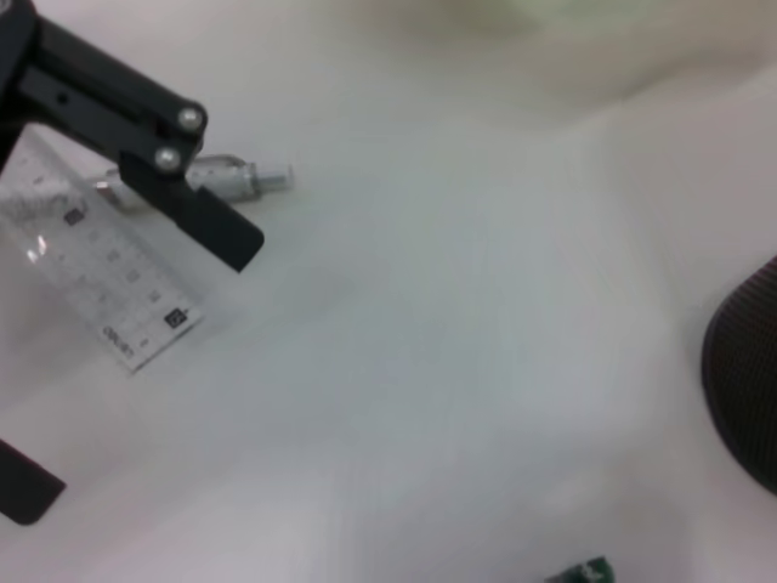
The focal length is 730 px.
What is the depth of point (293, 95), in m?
0.258
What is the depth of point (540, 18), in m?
0.268
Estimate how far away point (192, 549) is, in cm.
20.6
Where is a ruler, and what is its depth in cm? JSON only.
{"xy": [123, 290], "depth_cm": 21.5}
